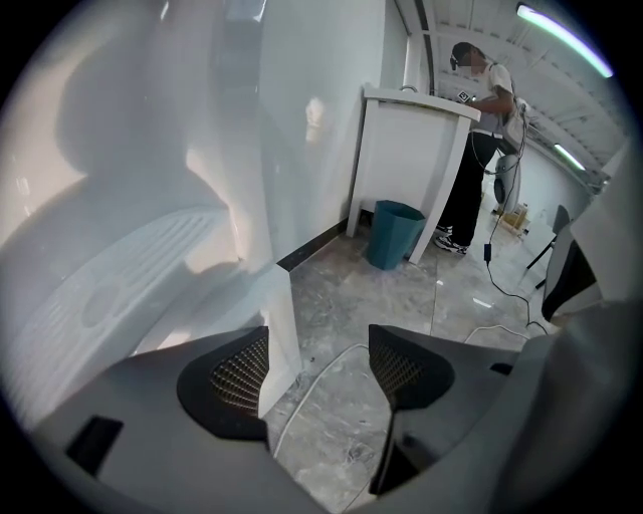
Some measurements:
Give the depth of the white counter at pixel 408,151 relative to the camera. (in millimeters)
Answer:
about 545 millimetres
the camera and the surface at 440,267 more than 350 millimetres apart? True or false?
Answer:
true
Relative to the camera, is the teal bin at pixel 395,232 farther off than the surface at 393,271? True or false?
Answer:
false
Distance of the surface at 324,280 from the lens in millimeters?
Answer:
about 645 millimetres
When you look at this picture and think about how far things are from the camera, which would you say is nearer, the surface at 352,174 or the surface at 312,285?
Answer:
the surface at 312,285
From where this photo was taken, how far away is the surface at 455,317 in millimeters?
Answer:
about 506 millimetres
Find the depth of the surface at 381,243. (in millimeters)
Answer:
about 645 millimetres
